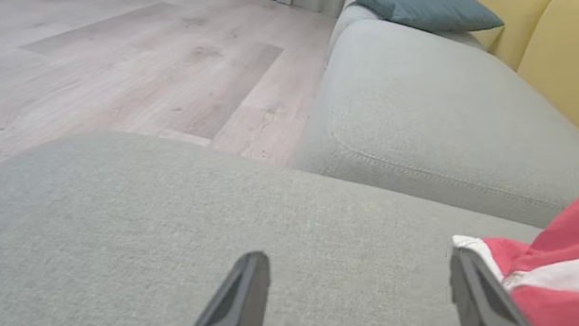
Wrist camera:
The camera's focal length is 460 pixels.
Find the depth of the spot at <394, 248>. Use a full sentence.
Along the camera's viewing axis, the spot at <394, 248> is 33.5 centimeters out.

hey which is further back, the spot at <335, 126> or the spot at <578, 116>
Use a full sentence.
Between the spot at <335, 126> and the spot at <578, 116>, the greater distance from the camera belongs to the spot at <578, 116>.

which one is more distant the spot at <405, 102> or the spot at <330, 172>
Use a full sentence.
Of the spot at <405, 102> and the spot at <330, 172>, the more distant from the viewpoint is the spot at <405, 102>.

What distance separates the spot at <559, 22> from the camera? Use a full sentence.
From the viewpoint of this photo, the spot at <559, 22> is 128.9 centimeters away.

how far the spot at <405, 102> from the spot at <394, 248>
Use a full sentence.
Between the spot at <405, 102> and the spot at <394, 248>, the distance is 44.3 centimeters.

How far from the camera would you say the spot at <387, 231> is? Use a full sentence.
The image puts the spot at <387, 231> at a depth of 36.0 centimeters.

I need the actual distance from the spot at <335, 126> to the spot at <578, 116>, not the on-screen one. Use a full sentence.
The spot at <335, 126> and the spot at <578, 116> are 71.7 centimeters apart.

